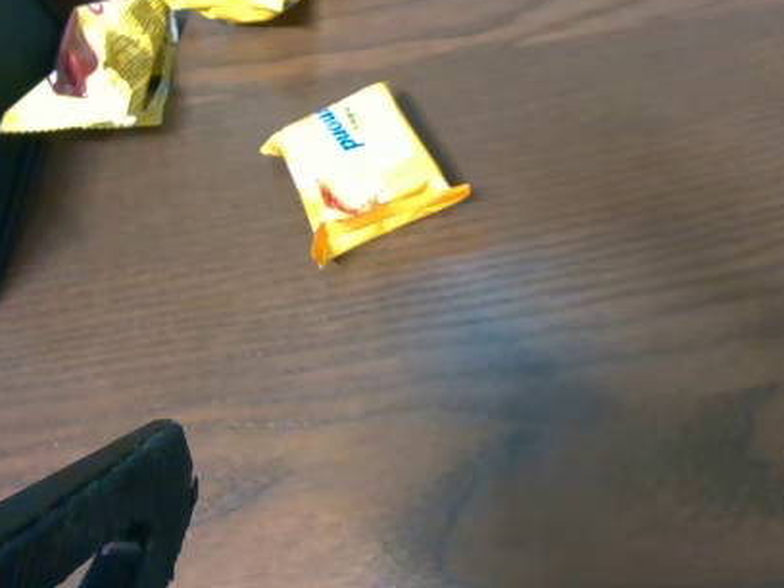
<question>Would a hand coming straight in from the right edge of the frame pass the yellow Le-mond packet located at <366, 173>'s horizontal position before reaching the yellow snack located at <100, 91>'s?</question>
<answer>yes</answer>
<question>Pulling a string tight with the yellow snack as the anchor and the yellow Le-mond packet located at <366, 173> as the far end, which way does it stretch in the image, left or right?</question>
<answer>right</answer>
